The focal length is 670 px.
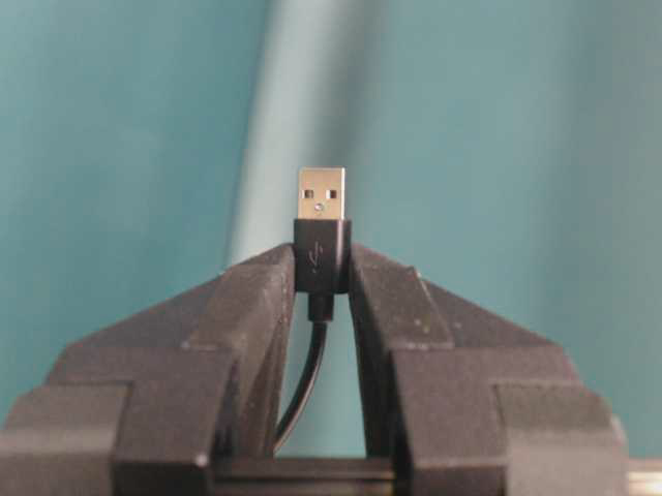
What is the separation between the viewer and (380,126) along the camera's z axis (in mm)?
388

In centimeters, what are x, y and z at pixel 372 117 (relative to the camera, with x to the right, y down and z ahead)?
(2.7, -8.1, 38.8)

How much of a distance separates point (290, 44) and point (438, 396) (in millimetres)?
343

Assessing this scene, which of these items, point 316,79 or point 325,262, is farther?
point 316,79

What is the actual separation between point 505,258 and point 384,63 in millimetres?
130

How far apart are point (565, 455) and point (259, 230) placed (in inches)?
13.12

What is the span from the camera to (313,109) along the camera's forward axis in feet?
1.285

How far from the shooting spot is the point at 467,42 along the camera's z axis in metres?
0.371

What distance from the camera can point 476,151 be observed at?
1.226ft

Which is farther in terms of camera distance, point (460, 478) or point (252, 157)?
point (252, 157)

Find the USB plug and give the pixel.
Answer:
[322, 230]

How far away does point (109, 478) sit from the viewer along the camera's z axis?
0.064m

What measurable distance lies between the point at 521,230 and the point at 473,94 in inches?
3.16

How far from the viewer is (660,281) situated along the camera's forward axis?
0.329m

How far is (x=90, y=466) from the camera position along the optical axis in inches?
2.52

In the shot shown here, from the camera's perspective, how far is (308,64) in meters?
0.387

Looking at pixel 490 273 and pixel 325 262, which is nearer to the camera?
pixel 325 262

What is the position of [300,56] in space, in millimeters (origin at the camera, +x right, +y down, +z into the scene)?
(-15, -116, 387)
